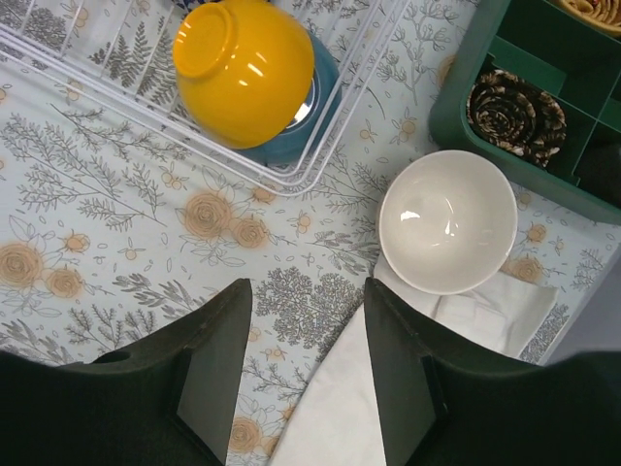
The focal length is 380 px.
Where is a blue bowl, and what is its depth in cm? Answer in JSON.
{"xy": [283, 149], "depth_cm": 30.0}
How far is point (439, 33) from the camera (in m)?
0.347
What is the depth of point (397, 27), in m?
0.342
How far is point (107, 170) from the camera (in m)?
0.332
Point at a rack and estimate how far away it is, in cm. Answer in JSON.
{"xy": [117, 62], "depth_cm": 32.2}
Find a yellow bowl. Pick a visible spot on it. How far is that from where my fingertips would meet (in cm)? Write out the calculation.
Where the fingertips would meet: pixel (307, 286), depth: about 14.9 cm
Yellow bowl: pixel (243, 55), depth: about 24.7 cm
Ahead = object depth - fingertip depth = 24.7 - 14.9 = 9.8 cm
Right of the fingertips: about -4.3 cm
Down from the fingertips: about -13.7 cm
Straight-line distance = sqrt(ahead^2 + right^2 + down^2) = sqrt(9.8^2 + (-4.3)^2 + (-13.7)^2) = 17.4 cm
